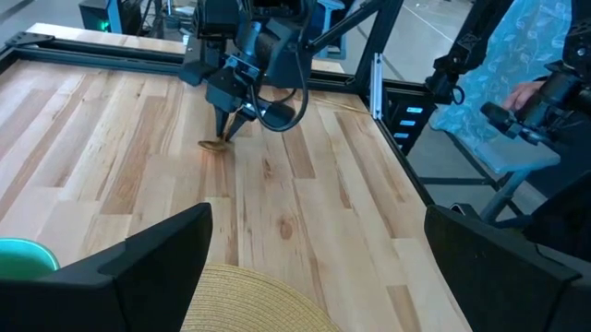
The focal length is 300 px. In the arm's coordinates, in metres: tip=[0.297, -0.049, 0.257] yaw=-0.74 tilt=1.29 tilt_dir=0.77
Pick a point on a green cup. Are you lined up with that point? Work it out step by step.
Green cup: at (28, 259)
Spot straight below the gripper: below the image
Error right in the image ≈ -0.186 m
Error up in the image ≈ 0.059 m
Image right, in the arm's axes = (cos(yaw), sin(yaw)) = (cos(-0.74), sin(-0.74)) = (0.738, -0.674)
Image up, in the arm's axes = (-sin(yaw), cos(yaw)) = (0.674, 0.738)
Move = error right × image right + error up × image up = -0.186 × (0.738, -0.674) + 0.059 × (0.674, 0.738) = (-0.098, 0.169) m
Target = tip + move = (0.297, -0.049) + (-0.098, 0.169) = (0.199, 0.120) m
Distance to move = √((-0.098)² + 0.169²) = 0.195 m
Lined up (within 0.02 m)? 0.195 ≥ 0.02, so no
